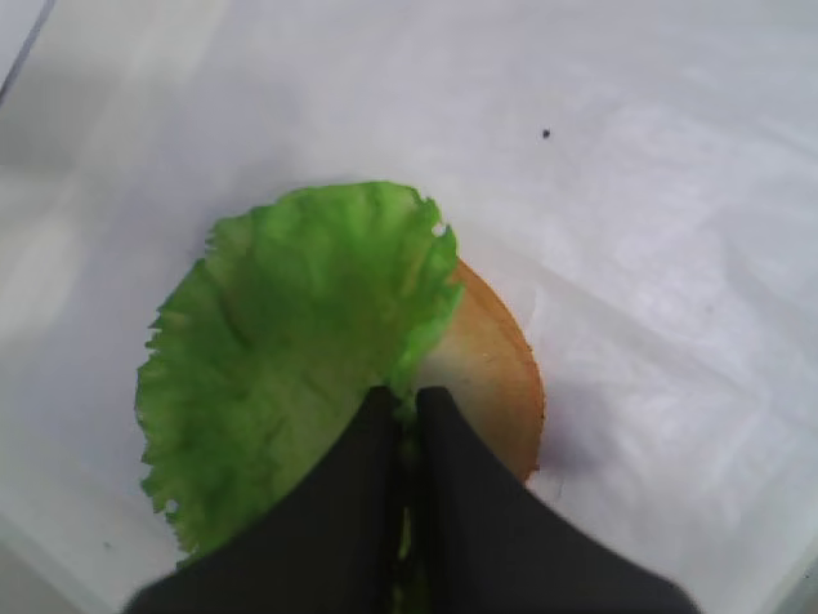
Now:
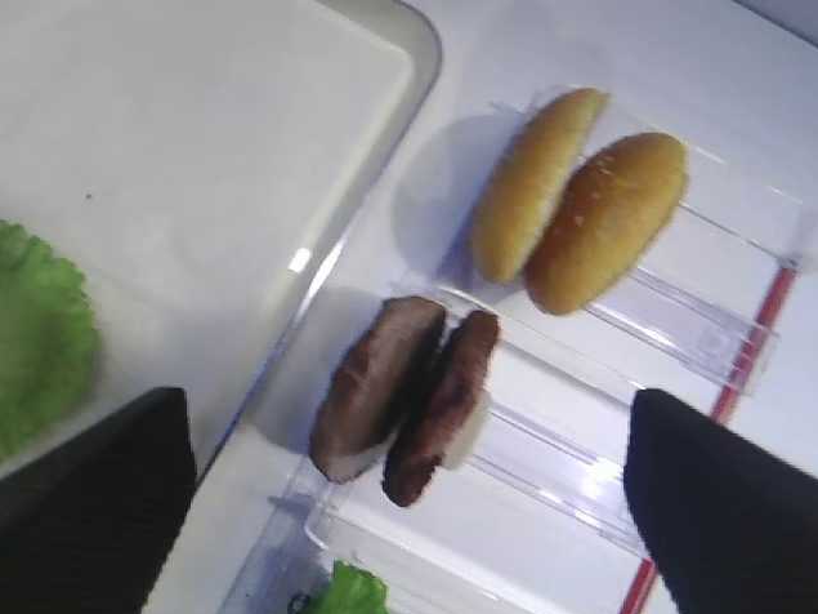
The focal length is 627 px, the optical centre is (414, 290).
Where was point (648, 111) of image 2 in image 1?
out of view
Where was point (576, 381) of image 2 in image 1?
out of view
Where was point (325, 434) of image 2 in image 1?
out of view
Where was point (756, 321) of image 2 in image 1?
out of view
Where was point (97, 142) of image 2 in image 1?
[574, 20]
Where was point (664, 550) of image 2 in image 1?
on the gripper
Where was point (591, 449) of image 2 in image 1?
out of view
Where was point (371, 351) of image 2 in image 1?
out of view
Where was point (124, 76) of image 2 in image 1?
out of view
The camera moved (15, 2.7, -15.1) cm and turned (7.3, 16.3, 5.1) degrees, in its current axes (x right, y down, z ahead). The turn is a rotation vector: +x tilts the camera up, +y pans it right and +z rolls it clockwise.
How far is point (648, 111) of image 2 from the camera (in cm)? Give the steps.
Match in image 1: out of view, so can't triangulate
Estimated depth: about 35.4 cm
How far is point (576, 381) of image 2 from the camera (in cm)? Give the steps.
Match in image 1: out of view, so can't triangulate
Estimated depth: about 33.5 cm
